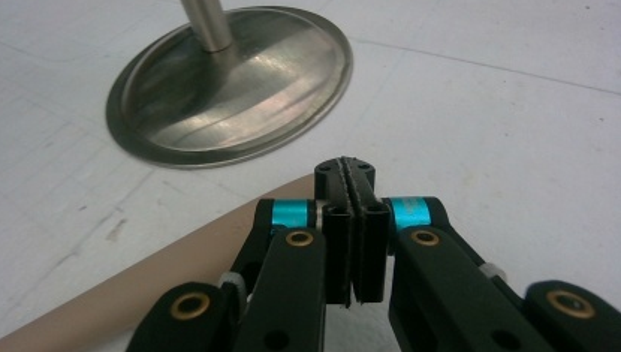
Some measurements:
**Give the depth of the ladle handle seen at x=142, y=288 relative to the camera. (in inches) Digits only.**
3.7

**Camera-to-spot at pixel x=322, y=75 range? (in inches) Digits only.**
7.0

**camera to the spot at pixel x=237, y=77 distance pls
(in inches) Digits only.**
7.2

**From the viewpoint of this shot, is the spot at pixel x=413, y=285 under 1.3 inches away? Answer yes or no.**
No.

